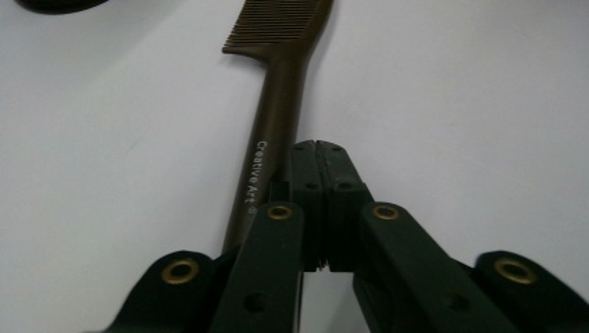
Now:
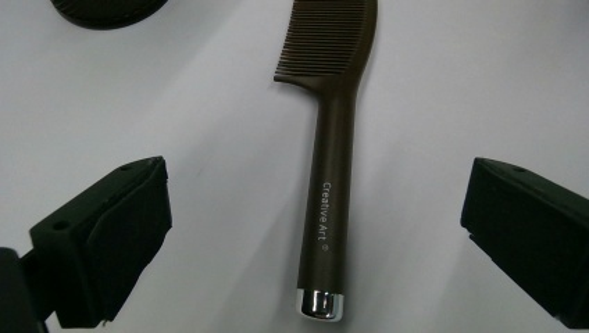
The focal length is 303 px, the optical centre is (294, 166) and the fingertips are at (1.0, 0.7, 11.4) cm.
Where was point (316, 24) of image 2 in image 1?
[270, 1]
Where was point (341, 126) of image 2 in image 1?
[286, 88]
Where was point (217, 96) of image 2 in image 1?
[163, 71]
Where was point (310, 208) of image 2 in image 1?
[245, 170]
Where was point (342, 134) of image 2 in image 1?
[287, 95]
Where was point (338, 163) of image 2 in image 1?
[279, 122]
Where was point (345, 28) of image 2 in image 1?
[300, 2]
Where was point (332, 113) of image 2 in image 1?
[278, 75]
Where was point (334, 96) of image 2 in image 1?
[281, 59]
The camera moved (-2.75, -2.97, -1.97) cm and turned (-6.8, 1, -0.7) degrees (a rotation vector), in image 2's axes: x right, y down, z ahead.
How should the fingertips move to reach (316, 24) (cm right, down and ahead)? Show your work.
Same point in image 1: (270, 1)
Lens distortion: small
Corrected for the turn = (270, 1) rotated by (6.8, -1, 0.7) degrees = (265, -50)
Parallax in y = -50 − 24 = -74 px
Pixels from centre = -50 − 166 = -216 px
Depth = (focal length × move down − pixels from centre × move ahead) ÷ parallax = (303 × (-2.97) − (-216) × (-1.97)) ÷ (-74) = (-899.91 − 425.52) ÷ (-74) = -1325.43 ÷ (-74) = 17.9 cm
Right of the camera = (x − centre x) × depth ÷ focal length = (316 − 294) × 17.9 ÷ 303 = 1.3 cm
Down from the camera = (y − centre y) × depth ÷ focal length = (24 − 166) × 17.9 ÷ 303 = -8.4 cm
Offset = (right, down, depth) − fingertips = (1.3, -8.4, 17.9) − (1.0, 0.7, 11.4) = (0.3, -9.1, 6.5) cm
Would closing now pinch that exact spot? no
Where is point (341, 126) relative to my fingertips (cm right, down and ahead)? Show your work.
Same point in image 1: (286, 88)
Lens distortion: small
Corrected for the turn = (286, 88) rotated by (6.8, -1, 0.7) degrees = (282, 48)
Parallax in y = 48 − 126 = -78 px
Pixels from centre = 48 − 166 = -118 px
Depth = (focal length × move down − pixels from centre × move ahead) ÷ parallax = (303 × (-2.97) − (-118) × (-1.97)) ÷ (-78) = (-899.91 − 232.46) ÷ (-78) = -1132.37 ÷ (-78) = 14.5 cm
Right of the camera = (x − centre x) × depth ÷ focal length = (341 − 294) × 14.5 ÷ 303 = 2.2 cm
Down from the camera = (y − centre y) × depth ÷ focal length = (126 − 166) × 14.5 ÷ 303 = -1.9 cm
Offset = (right, down, depth) − fingertips = (2.2, -1.9, 14.5) − (1.0, 0.7, 11.4) = (1.2, -2.6, 3.1) cm
Would closing now pinch that exact spot? no
